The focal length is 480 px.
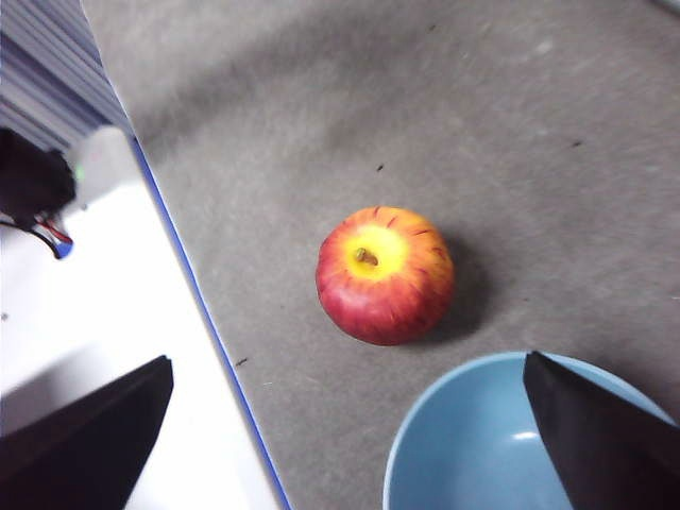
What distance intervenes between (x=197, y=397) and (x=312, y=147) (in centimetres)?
19.2

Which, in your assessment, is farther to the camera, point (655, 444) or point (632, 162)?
point (632, 162)

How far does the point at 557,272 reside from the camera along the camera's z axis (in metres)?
0.267

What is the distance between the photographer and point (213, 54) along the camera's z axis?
0.436m

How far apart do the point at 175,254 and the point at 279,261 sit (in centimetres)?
8.8

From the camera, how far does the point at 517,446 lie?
23.7 cm

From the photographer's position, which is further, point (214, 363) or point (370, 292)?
point (214, 363)

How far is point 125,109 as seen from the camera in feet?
1.465

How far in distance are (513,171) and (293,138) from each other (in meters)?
0.164

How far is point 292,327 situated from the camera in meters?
0.307

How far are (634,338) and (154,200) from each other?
0.346 meters

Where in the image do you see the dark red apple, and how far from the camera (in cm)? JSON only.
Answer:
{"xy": [385, 274], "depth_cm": 23.3}

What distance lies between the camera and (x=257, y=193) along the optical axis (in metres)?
0.357

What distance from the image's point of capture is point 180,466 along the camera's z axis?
0.293 m

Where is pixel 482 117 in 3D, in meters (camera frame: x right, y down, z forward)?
(0.089, -0.091, 0.319)

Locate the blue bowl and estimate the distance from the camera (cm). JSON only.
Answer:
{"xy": [468, 446], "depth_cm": 23.4}

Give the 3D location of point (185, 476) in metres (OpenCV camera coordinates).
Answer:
(-0.098, 0.134, 0.290)

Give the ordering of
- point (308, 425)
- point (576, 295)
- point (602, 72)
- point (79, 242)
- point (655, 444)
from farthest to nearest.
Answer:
point (79, 242), point (602, 72), point (308, 425), point (576, 295), point (655, 444)

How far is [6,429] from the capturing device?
347 mm
